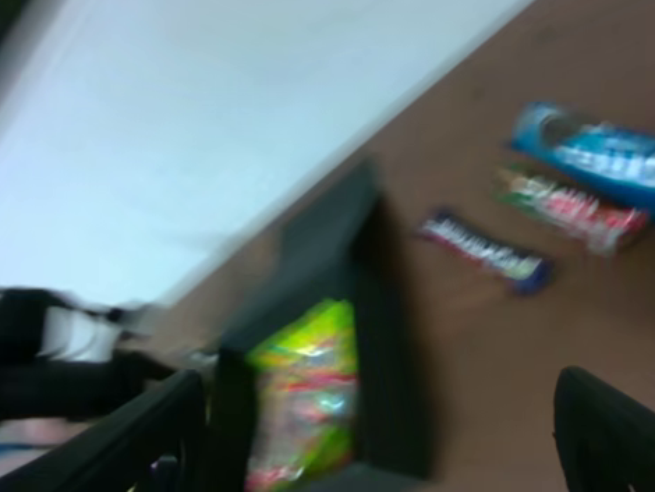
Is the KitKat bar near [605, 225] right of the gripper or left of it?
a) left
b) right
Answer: b)
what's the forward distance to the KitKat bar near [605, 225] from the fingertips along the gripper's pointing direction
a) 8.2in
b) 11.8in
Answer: a)
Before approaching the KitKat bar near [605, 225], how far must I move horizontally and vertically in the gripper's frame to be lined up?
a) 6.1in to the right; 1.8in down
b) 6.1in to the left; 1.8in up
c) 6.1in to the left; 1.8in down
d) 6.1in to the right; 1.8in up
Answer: a)
